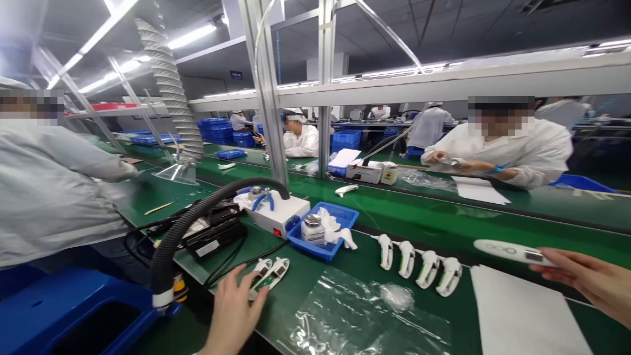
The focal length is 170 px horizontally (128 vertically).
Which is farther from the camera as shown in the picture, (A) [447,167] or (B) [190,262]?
(A) [447,167]

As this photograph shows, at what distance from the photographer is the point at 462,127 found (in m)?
0.96

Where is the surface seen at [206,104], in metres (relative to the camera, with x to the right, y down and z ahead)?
(-0.404, -0.356, 0.596)

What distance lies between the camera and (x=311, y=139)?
1.28 metres

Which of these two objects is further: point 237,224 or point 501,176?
point 501,176

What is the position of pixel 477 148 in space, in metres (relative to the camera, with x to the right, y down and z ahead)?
(0.778, -0.182, 0.897)

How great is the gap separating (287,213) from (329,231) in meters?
0.15

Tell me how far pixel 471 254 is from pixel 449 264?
7.4cm

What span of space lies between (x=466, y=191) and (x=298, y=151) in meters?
0.99

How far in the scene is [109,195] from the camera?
0.78 metres

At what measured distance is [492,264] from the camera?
0.41m

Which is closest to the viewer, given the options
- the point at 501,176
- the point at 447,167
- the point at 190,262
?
the point at 190,262

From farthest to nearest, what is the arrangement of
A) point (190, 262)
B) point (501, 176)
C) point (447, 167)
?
point (447, 167), point (501, 176), point (190, 262)

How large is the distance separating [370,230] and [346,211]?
100mm

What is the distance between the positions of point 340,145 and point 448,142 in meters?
2.53

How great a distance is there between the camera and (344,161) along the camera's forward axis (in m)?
1.05

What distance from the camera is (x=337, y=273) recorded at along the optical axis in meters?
0.39

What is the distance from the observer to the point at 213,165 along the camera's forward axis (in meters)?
1.18

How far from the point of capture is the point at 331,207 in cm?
56.7

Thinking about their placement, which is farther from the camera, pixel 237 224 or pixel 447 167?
pixel 447 167

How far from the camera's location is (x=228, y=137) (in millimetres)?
5221

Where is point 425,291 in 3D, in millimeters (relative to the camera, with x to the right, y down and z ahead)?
(224, 311, 360)

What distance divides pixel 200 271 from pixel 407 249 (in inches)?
20.48
